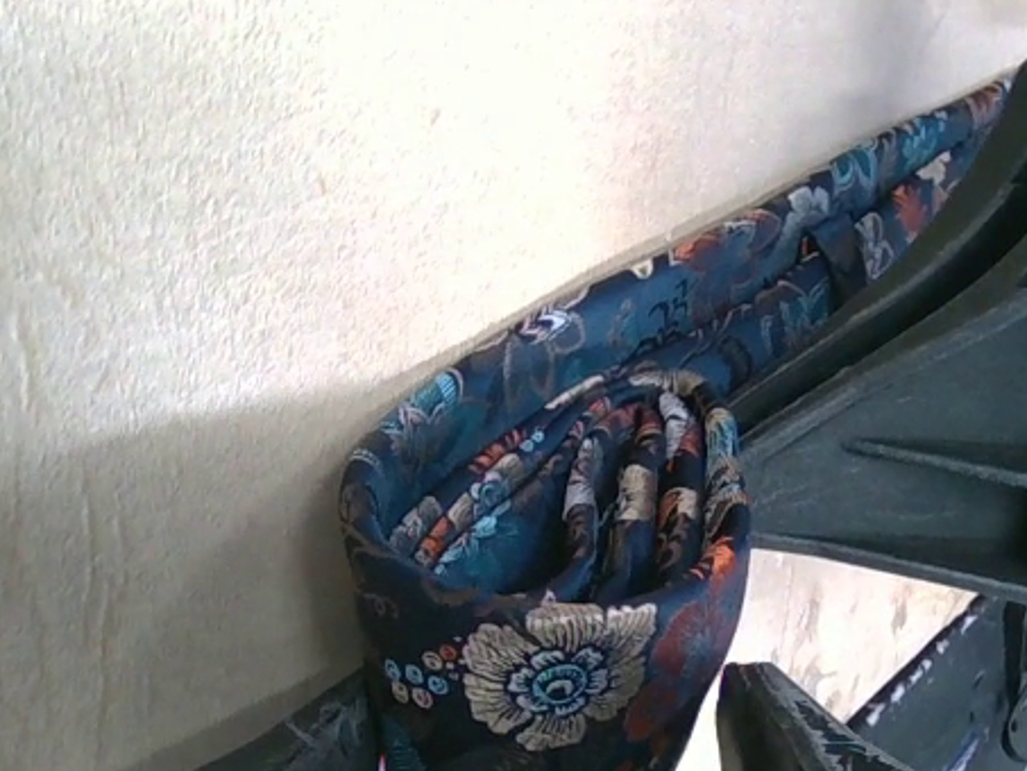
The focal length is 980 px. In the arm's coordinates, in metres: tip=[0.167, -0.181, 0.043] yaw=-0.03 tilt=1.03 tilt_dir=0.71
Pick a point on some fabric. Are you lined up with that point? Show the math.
Fabric: at (545, 500)
Where the gripper would land if lowered vertically: (571, 686)
Gap right in the image ≈ 0.012 m (as if seen from straight overhead; perspective puts the point's pixel left of the landing spot)
Gap up in the image ≈ 0.025 m
Image right, in the arm's axes = (cos(yaw), sin(yaw)) = (cos(-0.03), sin(-0.03)) = (1.000, -0.030)
Image up, in the arm's axes = (-sin(yaw), cos(yaw)) = (0.030, 1.000)
Move = gap right · image right + gap up · image up = 0.012 · (1.000, -0.030) + 0.025 · (0.030, 1.000) = (0.013, 0.025) m
New position = tip + move = (0.167, -0.181) + (0.013, 0.025) = (0.180, -0.156) m
Length of the move = √(0.013² + 0.025²) = 0.028 m
Lined up (within 0.02 m)? 0.028 ≥ 0.02, so no
